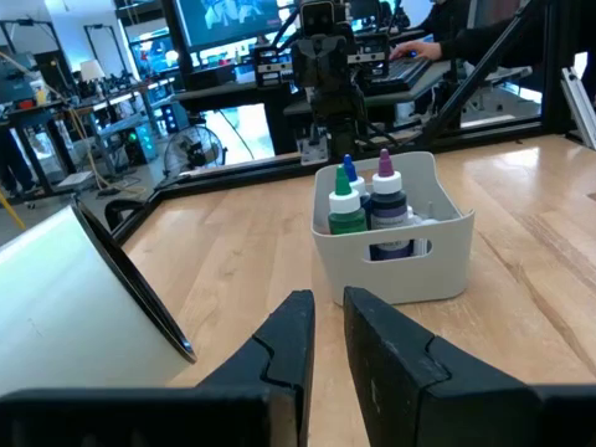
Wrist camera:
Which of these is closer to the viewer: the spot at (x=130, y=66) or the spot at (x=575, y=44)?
The spot at (x=575, y=44)

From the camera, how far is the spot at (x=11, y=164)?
~386.4 centimetres

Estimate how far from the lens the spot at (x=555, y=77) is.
~66.2 centimetres

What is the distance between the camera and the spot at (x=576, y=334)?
~29.9 centimetres

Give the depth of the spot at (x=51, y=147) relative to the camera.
~402.2 centimetres

